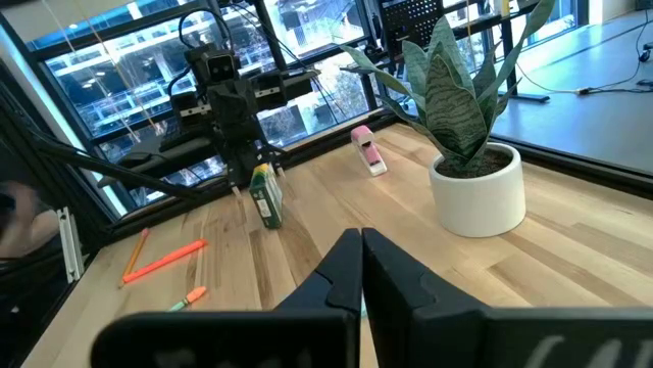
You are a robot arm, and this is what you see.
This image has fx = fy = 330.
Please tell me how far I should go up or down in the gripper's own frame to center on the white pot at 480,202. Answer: down by 81 mm
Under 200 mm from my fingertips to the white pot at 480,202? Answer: nope
